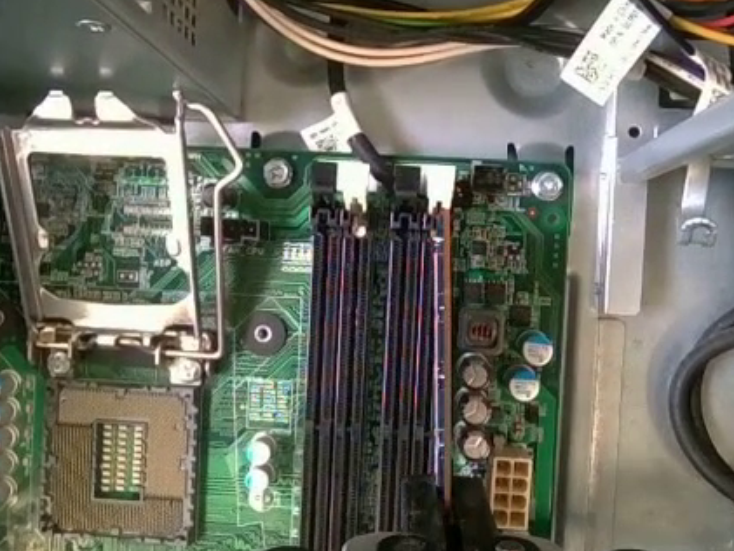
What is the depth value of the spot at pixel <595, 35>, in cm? About 15.6 cm.
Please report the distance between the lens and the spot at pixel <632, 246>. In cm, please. Estimated at 18.6 cm.
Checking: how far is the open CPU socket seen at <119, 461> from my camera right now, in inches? Estimated at 7.5 in.
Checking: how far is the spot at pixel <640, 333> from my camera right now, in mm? Around 195 mm.
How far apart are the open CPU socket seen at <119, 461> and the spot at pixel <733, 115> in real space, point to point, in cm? Around 17.0 cm, point to point.
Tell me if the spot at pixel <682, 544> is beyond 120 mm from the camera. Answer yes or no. yes
